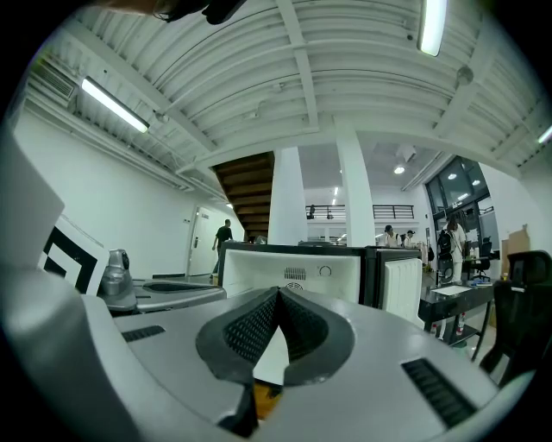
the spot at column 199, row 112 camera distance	5.5ft.
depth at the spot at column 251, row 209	11.6ft.
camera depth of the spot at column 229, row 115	5.9ft.
